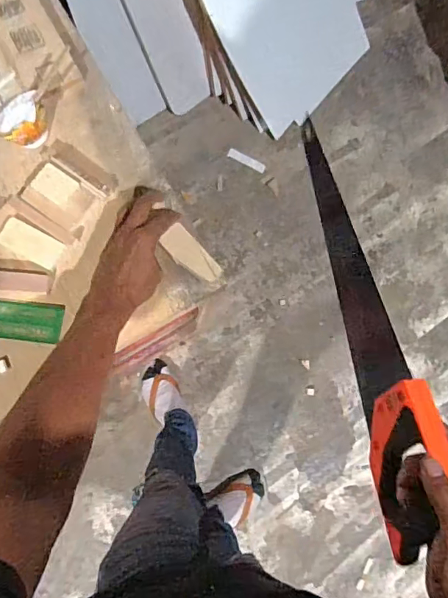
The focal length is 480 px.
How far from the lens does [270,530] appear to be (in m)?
1.33

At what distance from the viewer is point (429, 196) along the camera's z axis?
1.48 m

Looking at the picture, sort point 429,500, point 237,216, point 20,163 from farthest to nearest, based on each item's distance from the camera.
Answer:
point 237,216, point 20,163, point 429,500

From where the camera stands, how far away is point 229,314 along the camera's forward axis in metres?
1.39

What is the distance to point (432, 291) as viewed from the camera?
1.45m

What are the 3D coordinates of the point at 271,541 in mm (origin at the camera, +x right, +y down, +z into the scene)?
(129, 659, 1328)

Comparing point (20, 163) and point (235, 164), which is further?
point (235, 164)

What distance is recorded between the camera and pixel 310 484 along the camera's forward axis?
4.436 feet

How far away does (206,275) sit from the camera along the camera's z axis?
615 mm

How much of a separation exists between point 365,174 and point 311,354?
586mm

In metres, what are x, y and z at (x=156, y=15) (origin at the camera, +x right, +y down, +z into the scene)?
(-0.176, -0.736, 1.222)

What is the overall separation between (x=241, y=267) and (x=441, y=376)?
2.201 ft

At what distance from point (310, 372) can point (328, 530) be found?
0.43m

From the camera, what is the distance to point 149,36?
1.25 m

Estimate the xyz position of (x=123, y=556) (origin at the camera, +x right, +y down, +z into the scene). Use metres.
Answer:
(-0.125, 0.320, 0.610)

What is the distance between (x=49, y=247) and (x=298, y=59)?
114.8 cm

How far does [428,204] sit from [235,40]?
75.9 cm

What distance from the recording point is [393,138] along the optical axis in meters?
1.48

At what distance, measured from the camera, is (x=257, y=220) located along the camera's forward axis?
143.7 centimetres

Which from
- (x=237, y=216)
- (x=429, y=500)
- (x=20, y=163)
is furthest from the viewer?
(x=237, y=216)

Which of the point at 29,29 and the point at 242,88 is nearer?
the point at 29,29

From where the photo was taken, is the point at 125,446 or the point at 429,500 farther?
the point at 125,446

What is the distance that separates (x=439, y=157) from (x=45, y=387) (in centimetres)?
145.2
